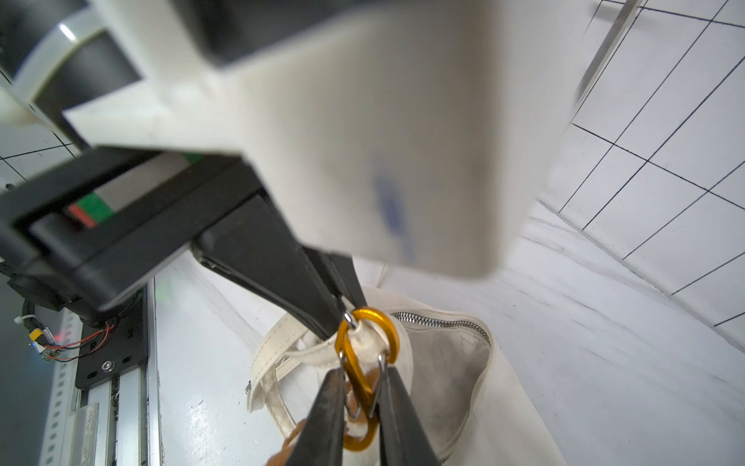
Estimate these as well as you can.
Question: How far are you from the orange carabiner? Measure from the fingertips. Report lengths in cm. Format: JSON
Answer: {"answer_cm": 0.4}

